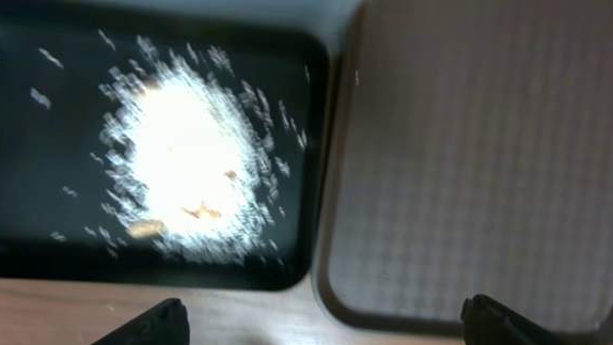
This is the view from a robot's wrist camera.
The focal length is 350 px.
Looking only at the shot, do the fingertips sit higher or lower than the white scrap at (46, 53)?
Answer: lower
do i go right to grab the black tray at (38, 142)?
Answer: no
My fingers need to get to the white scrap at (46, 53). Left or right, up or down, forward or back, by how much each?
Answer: left 207 millimetres; up 53 millimetres; forward 206 millimetres
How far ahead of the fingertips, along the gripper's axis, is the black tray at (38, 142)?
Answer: ~177 millimetres
